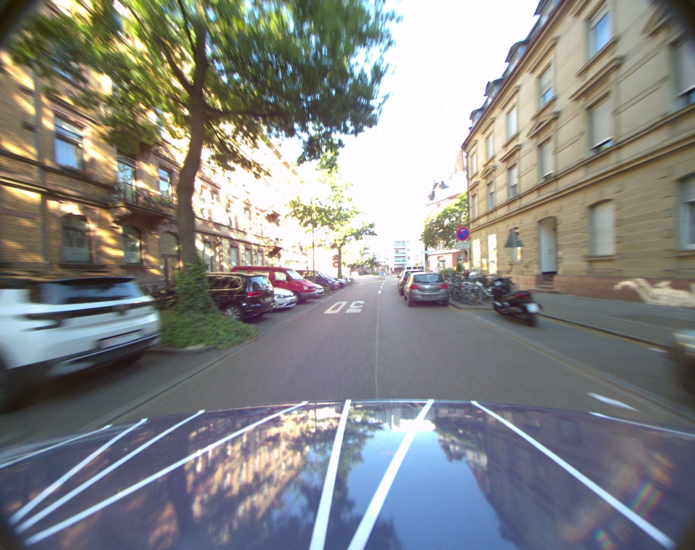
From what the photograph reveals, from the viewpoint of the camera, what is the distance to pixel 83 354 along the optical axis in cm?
312

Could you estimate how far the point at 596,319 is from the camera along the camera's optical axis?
666cm

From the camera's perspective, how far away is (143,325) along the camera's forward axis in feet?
13.2

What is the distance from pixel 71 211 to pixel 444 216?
37.7m

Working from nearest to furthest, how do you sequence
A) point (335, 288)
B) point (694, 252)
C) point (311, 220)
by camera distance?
point (694, 252) → point (311, 220) → point (335, 288)

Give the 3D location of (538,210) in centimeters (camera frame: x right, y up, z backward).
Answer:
(981, 348, -1263)

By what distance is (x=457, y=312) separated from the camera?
31.9 feet

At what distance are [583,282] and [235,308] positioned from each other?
13.2 m

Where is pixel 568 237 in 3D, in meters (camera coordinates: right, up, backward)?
(9.69, 1.78, -10.79)

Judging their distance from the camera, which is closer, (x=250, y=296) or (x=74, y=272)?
(x=250, y=296)

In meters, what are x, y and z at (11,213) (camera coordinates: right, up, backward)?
(-10.64, 2.03, -7.69)

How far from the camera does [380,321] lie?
8.26m

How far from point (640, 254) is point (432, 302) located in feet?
21.5

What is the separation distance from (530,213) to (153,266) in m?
20.3

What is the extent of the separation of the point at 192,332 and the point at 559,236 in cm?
1471

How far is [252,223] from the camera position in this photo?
913 inches

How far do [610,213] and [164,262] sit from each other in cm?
2054

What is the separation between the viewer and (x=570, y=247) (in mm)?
10659

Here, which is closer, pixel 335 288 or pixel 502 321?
pixel 502 321

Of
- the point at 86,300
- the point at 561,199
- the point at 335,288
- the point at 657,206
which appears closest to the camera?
the point at 86,300

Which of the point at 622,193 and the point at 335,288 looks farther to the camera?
the point at 335,288

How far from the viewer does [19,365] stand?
8.87 ft

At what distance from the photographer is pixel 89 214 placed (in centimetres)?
999
